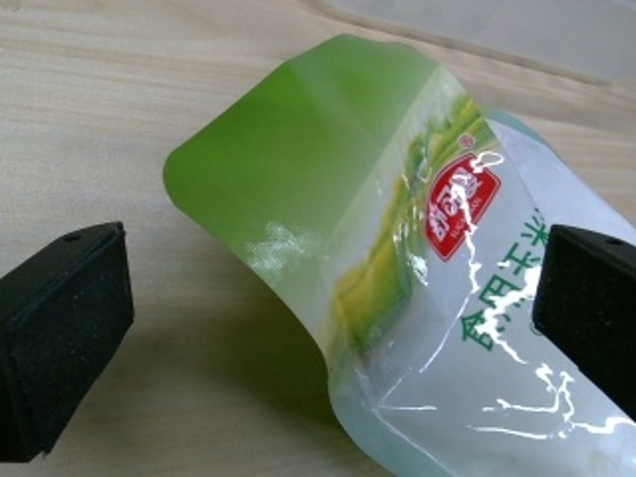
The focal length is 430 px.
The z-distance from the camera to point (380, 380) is 11 cm.
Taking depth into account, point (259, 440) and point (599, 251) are 10 cm apart.
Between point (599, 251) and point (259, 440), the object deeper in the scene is point (259, 440).
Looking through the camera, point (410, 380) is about 11 cm away.
